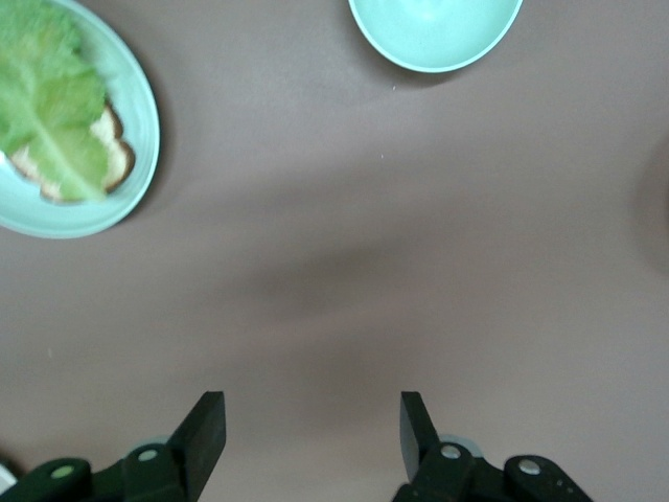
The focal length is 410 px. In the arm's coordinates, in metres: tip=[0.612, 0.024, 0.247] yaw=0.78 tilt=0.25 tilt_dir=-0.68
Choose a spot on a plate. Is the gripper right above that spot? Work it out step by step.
Plate: at (26, 213)
Where the gripper would land: (319, 233)
Offset right in the image ≈ -0.266 m
Offset up in the image ≈ 0.034 m
Image right, in the arm's axes = (cos(yaw), sin(yaw)) = (cos(0.78), sin(0.78)) = (0.711, 0.703)
Image up, in the arm's axes = (-sin(yaw), cos(yaw)) = (-0.703, 0.711)
Move = offset right × image right + offset up × image up = -0.266 × (0.711, 0.703) + 0.034 × (-0.703, 0.711) = (-0.213, -0.163) m
Goal = tip + move = (0.612, 0.024) + (-0.213, -0.163) = (0.399, -0.139) m
Length of the move = √((-0.213)² + (-0.163)²) = 0.268 m
Lined up (within 0.02 m)? 0.268 ≥ 0.02, so no
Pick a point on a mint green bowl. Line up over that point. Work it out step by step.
Mint green bowl: at (423, 36)
Where the gripper would land: (319, 233)
Offset right in the image ≈ 0.095 m
Offset up in the image ≈ 0.172 m
Image right, in the arm's axes = (cos(yaw), sin(yaw)) = (cos(0.78), sin(0.78)) = (0.711, 0.703)
Image up, in the arm's axes = (-sin(yaw), cos(yaw)) = (-0.703, 0.711)
Move = offset right × image right + offset up × image up = 0.095 × (0.711, 0.703) + 0.172 × (-0.703, 0.711) = (-0.053, 0.189) m
Goal = tip + move = (0.612, 0.024) + (-0.053, 0.189) = (0.559, 0.213) m
Length of the move = √((-0.053)² + 0.189²) = 0.196 m
Already lined up (within 0.02 m)? 0.196 ≥ 0.02, so no
